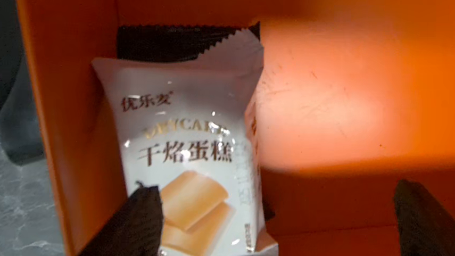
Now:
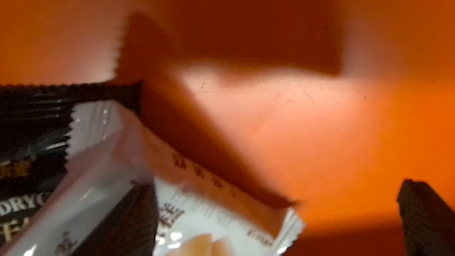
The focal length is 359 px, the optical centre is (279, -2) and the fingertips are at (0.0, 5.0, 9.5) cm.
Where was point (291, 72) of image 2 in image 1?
[379, 27]
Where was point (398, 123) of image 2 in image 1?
out of view
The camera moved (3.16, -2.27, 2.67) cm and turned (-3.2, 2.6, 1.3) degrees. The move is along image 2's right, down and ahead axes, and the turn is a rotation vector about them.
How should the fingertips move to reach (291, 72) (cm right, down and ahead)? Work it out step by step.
Same point in image 1: (379, 27)
Lens distortion: small
With the camera's turn undone = (379, 27) rotated by (3.2, -2.6, -1.3) degrees = (362, 5)
Parallax in x = 362 - 291 = 71 px
Pixels from centre = 362 - 279 = 83 px
Depth = (focal length * move right - pixels from centre * move ahead) / parallax = (359 * 3.16 - 83 * 2.67) / 71 = (1134.44 - 221.61) / 71 = 912.83 / 71 = 12.9 cm
Right of the camera = (x - centre x) * depth / focal length = (291 - 279) * 12.9 / 359 = 0.4 cm
Down from the camera = (y - centre y) * depth / focal length = (72 - (-2)) * 12.9 / 359 = 2.7 cm
Offset = (right, down, depth) - fingertips = (0.4, 2.7, 12.9) - (0.0, 5.0, 9.5) = (0.4, -2.3, 3.4) cm
Would the fingertips close on that exact spot? no
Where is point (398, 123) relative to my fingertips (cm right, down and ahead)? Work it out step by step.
Same point in image 1: out of view, so can't triangulate
Depth ~ 13.1 cm
Right of the camera ~ 4.4 cm
Down from the camera ~ 4.3 cm
Offset = (right, down, depth) - fingertips = (4.4, 4.3, 13.1) - (0.0, 5.0, 9.5) = (4.4, -0.7, 3.6) cm
Would the fingertips close on that exact spot? no
